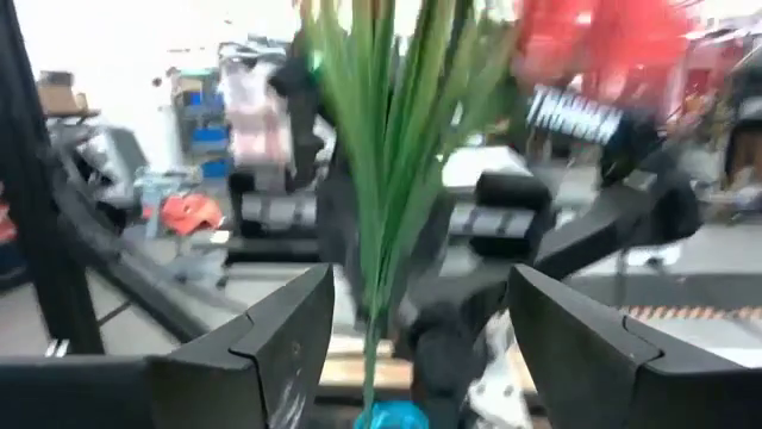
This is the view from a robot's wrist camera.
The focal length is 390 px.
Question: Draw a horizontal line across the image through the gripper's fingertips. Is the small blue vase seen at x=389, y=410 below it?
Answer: Yes.

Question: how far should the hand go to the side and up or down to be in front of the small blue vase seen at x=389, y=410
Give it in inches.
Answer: Needs 0.3 in to the left and 6.2 in down to point at the small blue vase seen at x=389, y=410.

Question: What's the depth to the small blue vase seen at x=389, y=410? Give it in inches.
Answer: That's 10.2 in.

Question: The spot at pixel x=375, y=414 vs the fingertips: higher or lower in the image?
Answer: In the image, the spot at pixel x=375, y=414 appears lower than the fingertips.

